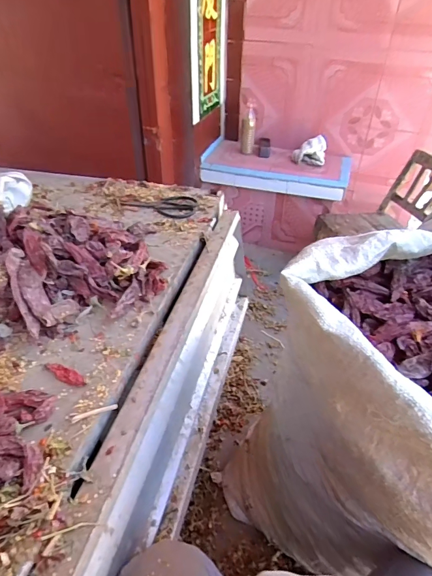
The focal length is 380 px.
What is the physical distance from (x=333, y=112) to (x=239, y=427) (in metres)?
1.257

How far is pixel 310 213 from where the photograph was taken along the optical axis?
1.596 m

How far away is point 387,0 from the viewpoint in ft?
4.154

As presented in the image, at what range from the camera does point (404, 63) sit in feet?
4.323

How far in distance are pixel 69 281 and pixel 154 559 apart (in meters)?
0.420

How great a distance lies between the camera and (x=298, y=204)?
1586mm

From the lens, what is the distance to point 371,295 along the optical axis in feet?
1.947

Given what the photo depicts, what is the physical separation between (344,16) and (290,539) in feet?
5.239

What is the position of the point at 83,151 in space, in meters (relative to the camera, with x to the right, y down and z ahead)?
(-0.561, -0.577, 1.619)

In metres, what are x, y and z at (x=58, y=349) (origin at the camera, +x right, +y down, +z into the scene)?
(-0.233, 0.091, 0.566)

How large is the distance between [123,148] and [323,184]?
79.0cm

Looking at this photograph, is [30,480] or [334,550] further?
[334,550]

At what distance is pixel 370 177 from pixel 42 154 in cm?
144.5

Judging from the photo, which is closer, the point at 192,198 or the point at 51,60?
the point at 192,198

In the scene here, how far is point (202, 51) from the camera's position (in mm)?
1391

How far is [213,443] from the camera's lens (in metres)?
1.076

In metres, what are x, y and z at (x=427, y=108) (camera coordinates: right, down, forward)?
(0.749, -0.635, 1.360)

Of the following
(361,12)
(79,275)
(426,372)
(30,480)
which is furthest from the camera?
(361,12)

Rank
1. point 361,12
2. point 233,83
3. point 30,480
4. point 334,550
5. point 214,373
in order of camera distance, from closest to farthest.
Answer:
point 30,480 < point 334,550 < point 214,373 < point 361,12 < point 233,83

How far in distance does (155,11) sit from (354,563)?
1.515 metres

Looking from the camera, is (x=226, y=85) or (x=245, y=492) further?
(x=226, y=85)

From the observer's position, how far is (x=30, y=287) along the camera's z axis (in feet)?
1.911

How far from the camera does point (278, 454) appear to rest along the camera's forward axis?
0.767 m
